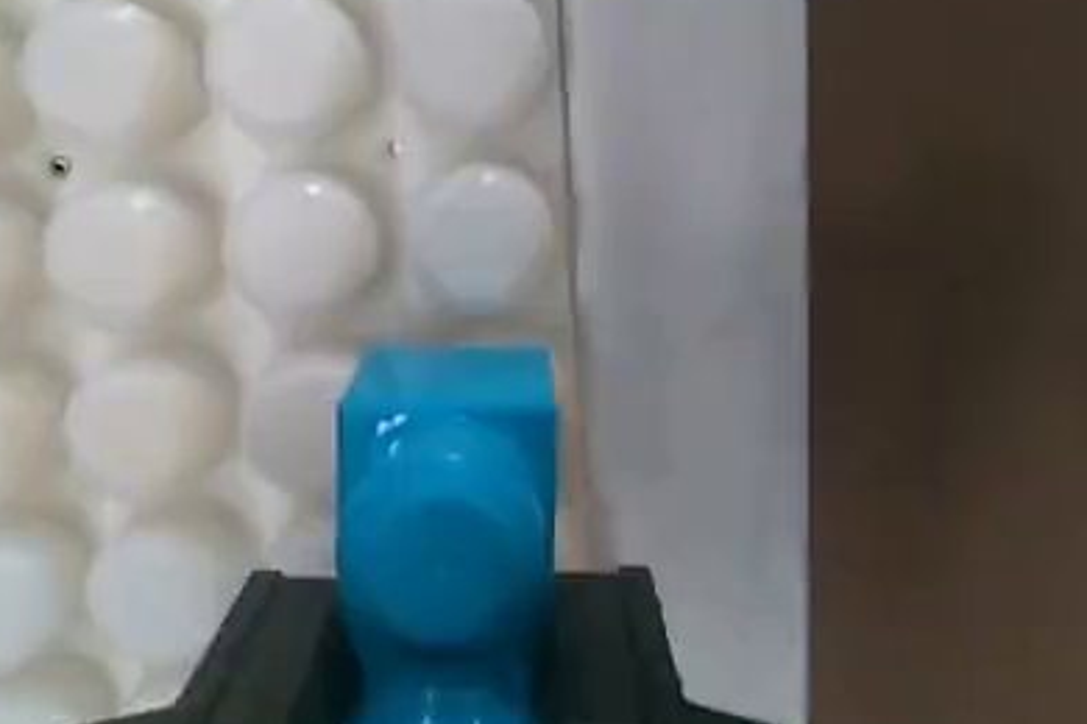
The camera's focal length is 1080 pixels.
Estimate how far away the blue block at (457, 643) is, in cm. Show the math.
True size ≈ 2.2 cm
Endpoints: (349, 643), (539, 643)
Size in the image = 539 − 349 = 190 px
Distance from the camera = focal length × true size / size in the image = 1080 × 2.2 / 190 = 12.5 cm
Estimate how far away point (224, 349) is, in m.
0.19
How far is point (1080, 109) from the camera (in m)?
0.21
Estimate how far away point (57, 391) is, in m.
0.20
